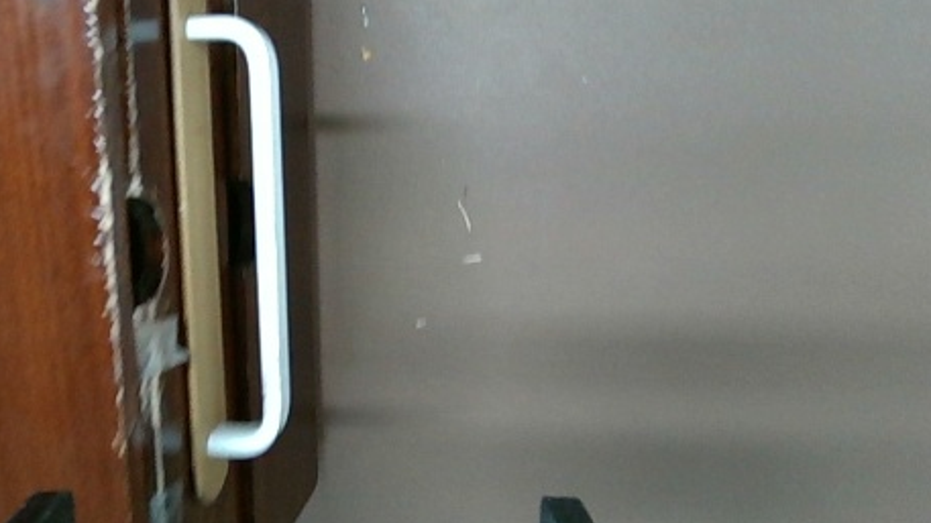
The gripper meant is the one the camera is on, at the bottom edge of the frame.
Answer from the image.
Input: How far do I need to slide sideways to line up with the handle at (237,440)? In mm, please. Just the number. Count right as positive.
Output: -35
Input: how far do I still have to push forward to be even with the handle at (237,440)
In mm, please. Just the number.
Output: 129
